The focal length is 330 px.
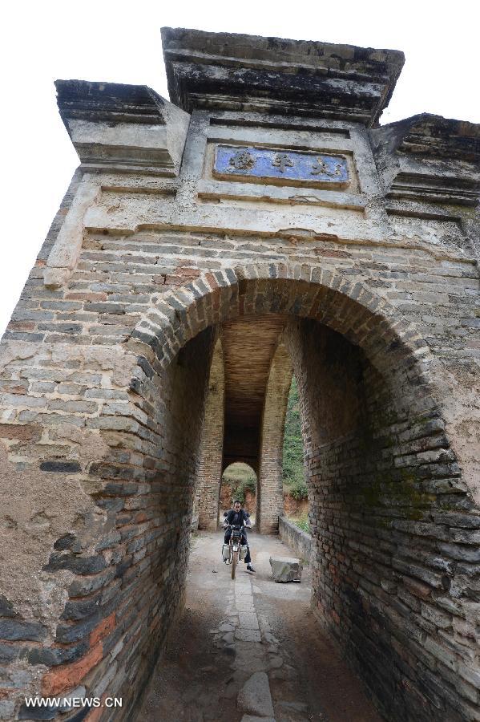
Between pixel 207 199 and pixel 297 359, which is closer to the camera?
pixel 207 199

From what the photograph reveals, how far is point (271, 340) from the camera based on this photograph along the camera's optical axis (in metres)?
9.12

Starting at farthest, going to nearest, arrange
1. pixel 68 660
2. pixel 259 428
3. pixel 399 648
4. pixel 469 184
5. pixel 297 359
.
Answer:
pixel 259 428
pixel 297 359
pixel 469 184
pixel 399 648
pixel 68 660

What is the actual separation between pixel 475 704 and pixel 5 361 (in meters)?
3.36

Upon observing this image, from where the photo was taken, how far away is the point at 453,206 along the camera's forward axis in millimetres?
3158

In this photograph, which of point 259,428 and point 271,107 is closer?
point 271,107

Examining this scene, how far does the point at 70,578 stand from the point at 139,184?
295 cm

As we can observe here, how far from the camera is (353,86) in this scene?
359cm

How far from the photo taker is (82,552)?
1.68 meters

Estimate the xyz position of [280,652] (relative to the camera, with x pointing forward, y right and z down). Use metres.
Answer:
(3.77, 0.46, 3.33)

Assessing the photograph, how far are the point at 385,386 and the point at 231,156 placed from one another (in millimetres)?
2631

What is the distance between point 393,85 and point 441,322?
120 inches

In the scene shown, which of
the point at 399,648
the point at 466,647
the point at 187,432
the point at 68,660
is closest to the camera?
the point at 68,660

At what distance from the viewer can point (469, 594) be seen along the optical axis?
73.8 inches

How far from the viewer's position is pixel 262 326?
823cm

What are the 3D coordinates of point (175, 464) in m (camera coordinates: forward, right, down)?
(3.48, -0.69, 1.10)

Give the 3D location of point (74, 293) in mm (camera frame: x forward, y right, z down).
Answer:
(2420, -1212, -497)

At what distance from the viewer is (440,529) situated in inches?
83.4

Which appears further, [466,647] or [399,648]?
[399,648]

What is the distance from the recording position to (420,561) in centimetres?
230

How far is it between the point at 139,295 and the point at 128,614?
2.19 meters

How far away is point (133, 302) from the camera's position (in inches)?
94.6

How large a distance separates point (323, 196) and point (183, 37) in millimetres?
2416
